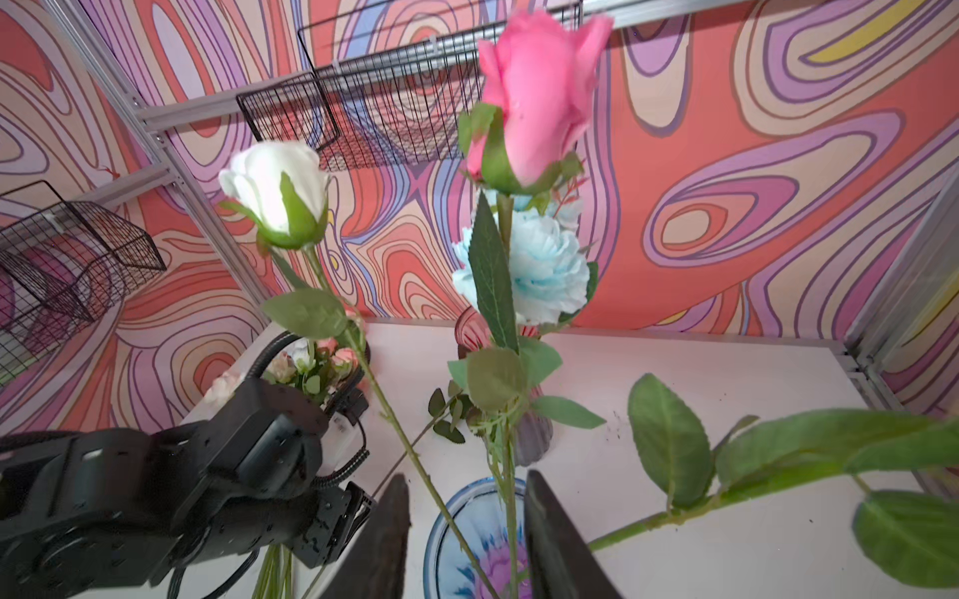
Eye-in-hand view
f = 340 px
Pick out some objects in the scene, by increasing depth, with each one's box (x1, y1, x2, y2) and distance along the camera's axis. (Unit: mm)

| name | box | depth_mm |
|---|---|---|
| pink rose | [467, 11, 613, 187] | 118 |
| light blue flower | [453, 210, 589, 325] | 165 |
| black wire basket | [237, 0, 582, 171] | 520 |
| pink rose | [332, 347, 358, 370] | 613 |

